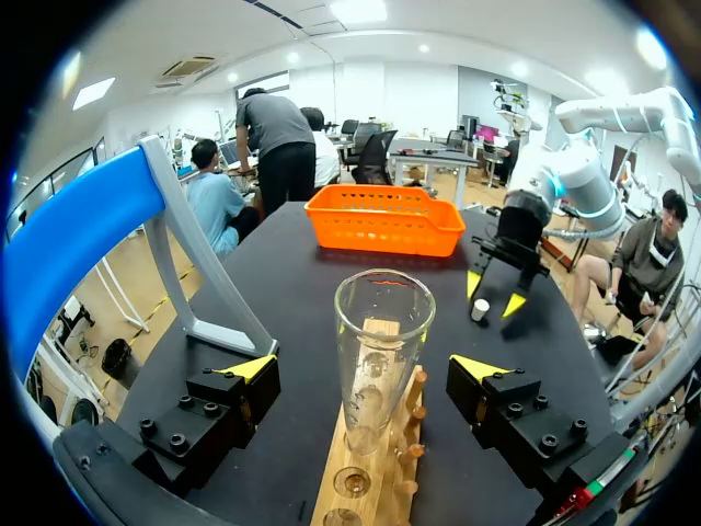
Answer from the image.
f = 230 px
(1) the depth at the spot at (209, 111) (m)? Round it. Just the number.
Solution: 3.5
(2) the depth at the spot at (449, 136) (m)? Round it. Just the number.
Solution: 3.7
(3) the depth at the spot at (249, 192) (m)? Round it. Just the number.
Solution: 2.5
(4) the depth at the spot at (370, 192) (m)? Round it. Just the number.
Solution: 0.5
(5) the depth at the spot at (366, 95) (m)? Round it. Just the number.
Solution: 3.8
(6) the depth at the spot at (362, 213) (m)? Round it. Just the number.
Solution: 0.4
